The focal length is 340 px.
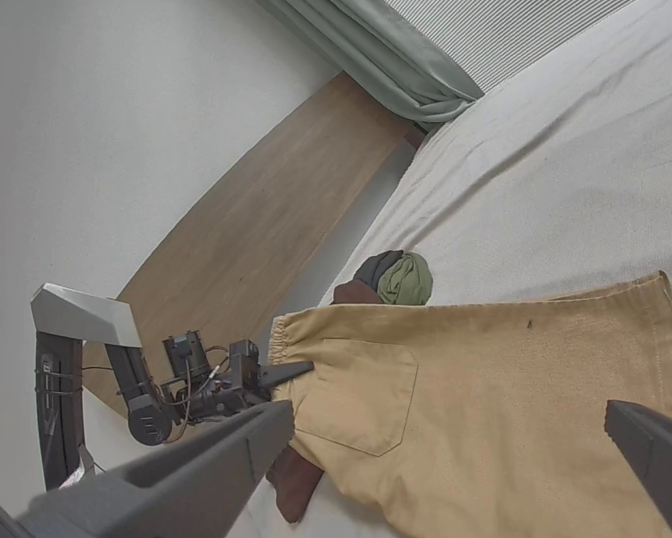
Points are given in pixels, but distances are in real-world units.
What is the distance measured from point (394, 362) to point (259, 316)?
2.341 ft

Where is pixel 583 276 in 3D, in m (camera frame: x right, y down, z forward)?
(0.236, 0.012, 0.268)

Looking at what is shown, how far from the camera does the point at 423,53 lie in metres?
1.11

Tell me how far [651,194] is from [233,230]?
1.06 metres

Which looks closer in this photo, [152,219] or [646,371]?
[646,371]

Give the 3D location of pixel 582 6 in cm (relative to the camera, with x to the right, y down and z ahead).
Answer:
(73.1, -86.0, 69.1)

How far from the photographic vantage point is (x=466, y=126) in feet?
3.28

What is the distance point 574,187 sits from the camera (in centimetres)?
35.1

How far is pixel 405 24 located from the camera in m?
1.08

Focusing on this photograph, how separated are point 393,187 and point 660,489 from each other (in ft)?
4.40

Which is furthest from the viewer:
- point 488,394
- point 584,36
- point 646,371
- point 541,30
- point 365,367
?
point 541,30

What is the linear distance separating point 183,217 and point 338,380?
82.9cm

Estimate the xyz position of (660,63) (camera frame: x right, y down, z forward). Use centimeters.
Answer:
(48.5, -32.8, 30.3)

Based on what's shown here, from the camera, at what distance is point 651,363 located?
16.6cm

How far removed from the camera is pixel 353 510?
1.212 ft

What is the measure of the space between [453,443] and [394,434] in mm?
77

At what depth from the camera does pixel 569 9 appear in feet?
2.38

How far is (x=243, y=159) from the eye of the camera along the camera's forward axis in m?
1.15

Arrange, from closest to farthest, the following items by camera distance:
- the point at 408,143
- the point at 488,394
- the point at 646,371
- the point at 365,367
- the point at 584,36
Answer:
1. the point at 646,371
2. the point at 488,394
3. the point at 365,367
4. the point at 584,36
5. the point at 408,143

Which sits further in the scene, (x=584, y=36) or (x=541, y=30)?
(x=541, y=30)

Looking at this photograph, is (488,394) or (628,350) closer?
(628,350)

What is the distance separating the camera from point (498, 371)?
29.8 cm

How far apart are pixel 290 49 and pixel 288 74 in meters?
0.14
